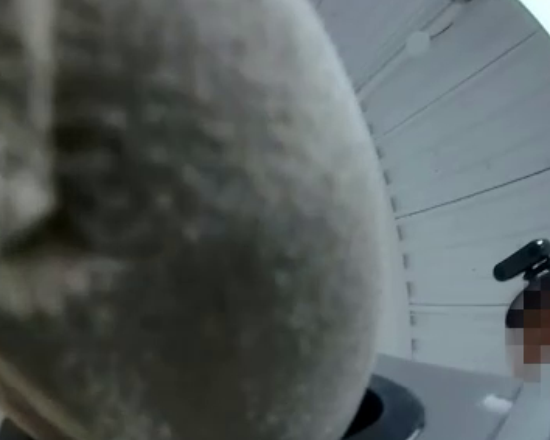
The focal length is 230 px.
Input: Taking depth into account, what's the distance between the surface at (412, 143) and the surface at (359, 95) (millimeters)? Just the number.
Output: 792
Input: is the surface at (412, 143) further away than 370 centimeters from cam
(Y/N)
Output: N
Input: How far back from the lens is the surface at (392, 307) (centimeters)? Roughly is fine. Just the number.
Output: 189
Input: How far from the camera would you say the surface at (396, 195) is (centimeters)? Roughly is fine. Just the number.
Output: 203
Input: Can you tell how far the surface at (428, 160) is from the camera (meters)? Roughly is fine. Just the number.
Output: 1.75
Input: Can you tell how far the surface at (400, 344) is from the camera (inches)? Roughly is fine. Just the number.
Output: 72
